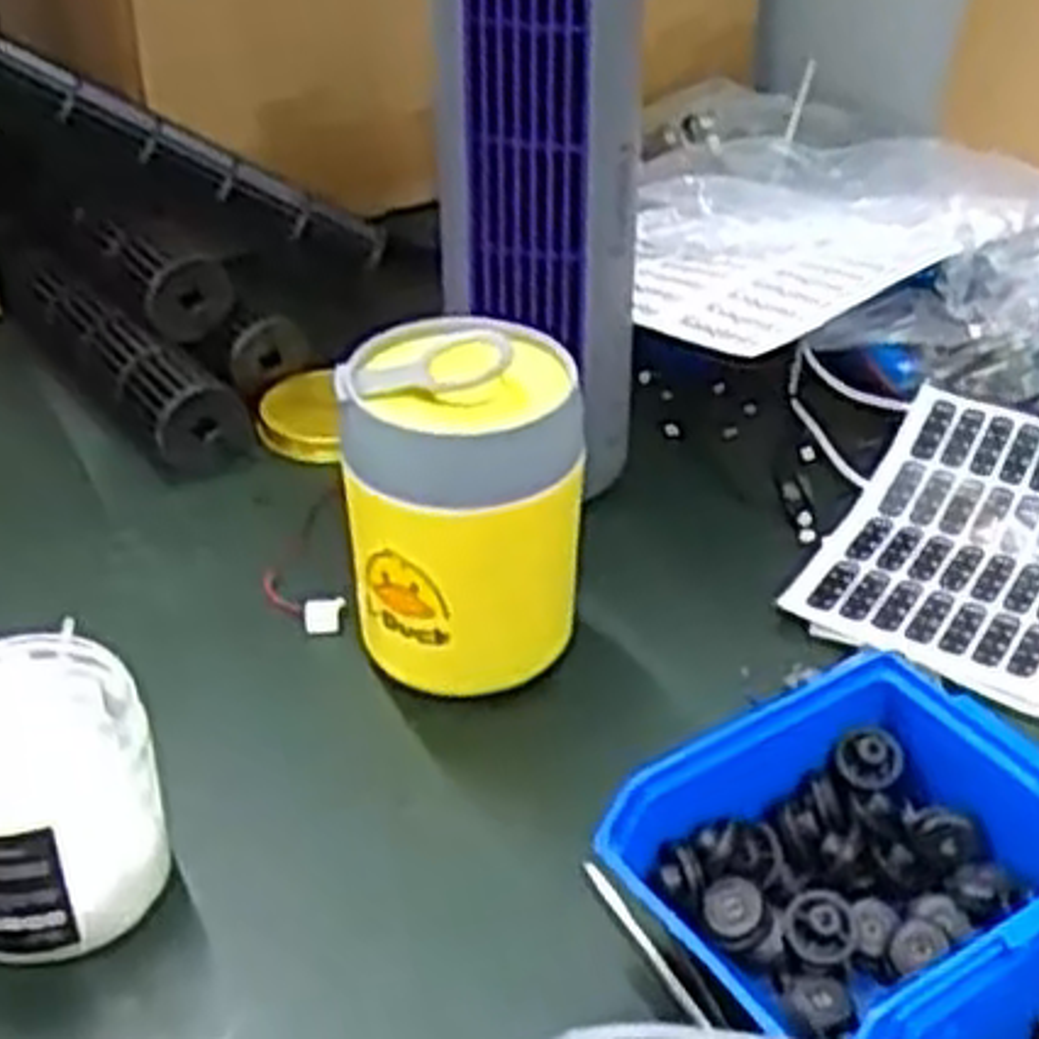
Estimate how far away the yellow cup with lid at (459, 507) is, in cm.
62.4
